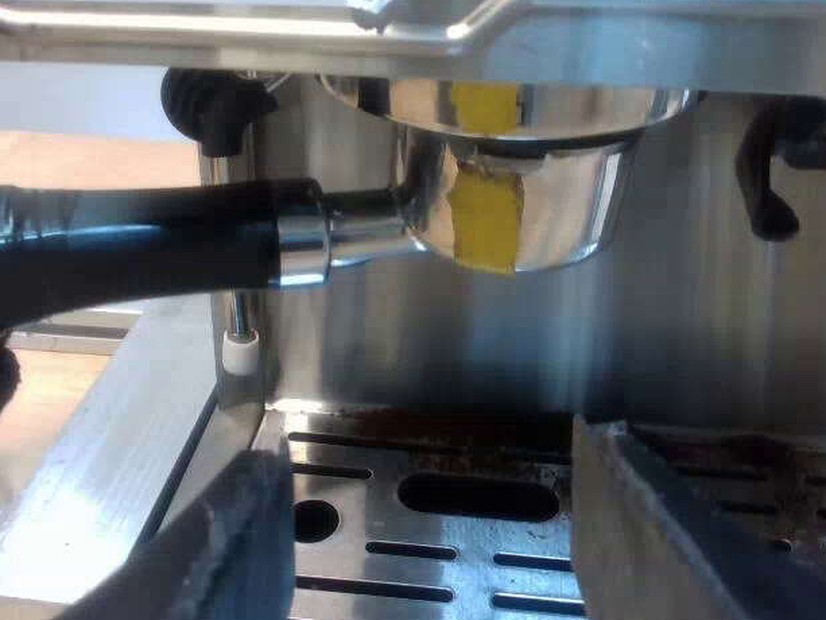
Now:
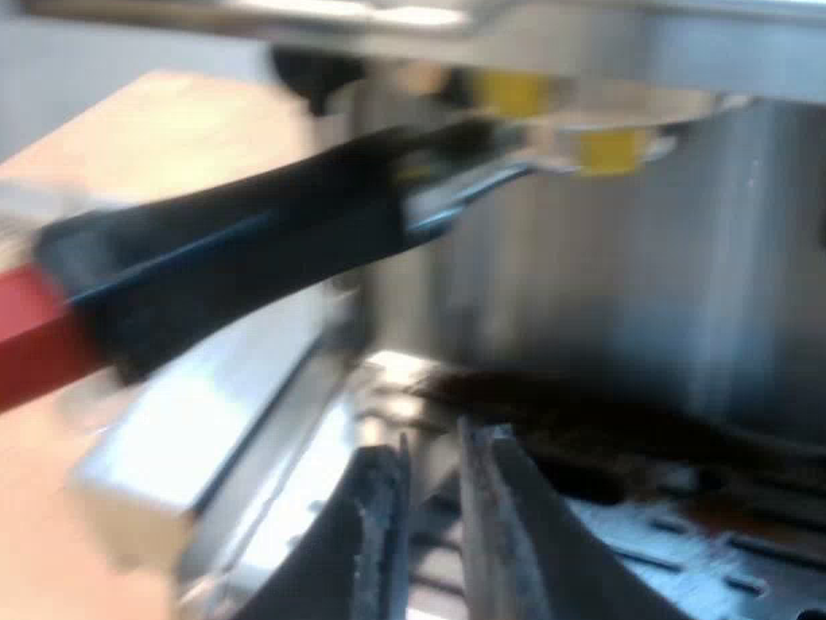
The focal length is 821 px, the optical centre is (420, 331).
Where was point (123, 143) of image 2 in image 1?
out of view
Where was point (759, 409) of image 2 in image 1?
[657, 407]
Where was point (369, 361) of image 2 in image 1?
[272, 410]
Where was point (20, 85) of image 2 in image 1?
out of view
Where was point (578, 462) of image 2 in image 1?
[506, 482]
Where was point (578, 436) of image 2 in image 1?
[499, 456]
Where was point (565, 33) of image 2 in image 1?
[571, 42]
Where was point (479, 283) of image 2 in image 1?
[386, 317]
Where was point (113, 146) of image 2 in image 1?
out of view
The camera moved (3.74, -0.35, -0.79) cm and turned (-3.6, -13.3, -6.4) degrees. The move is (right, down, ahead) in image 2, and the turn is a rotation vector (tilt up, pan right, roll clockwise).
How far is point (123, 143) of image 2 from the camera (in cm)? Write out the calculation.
Match in image 1: out of view, so can't triangulate
Depth ≈ 64.0 cm
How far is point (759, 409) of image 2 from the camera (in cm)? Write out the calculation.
Match in image 1: (657, 407)
Lens distortion: small
With the camera's turn undone = (657, 407) rotated by (3.6, 13.3, 6.4) degrees = (872, 400)
Shift in x = 872 - 759 = 113 px
Pixels from centre = 872 - 420 = 452 px
Depth = (focal length * move right - pixels from centre * move ahead) / shift = (821 * 3.74 - 452 * (-0.79)) / 113 = (3070.54 - (-357.08)) / 113 = 3427.62 / 113 = 30.3 cm
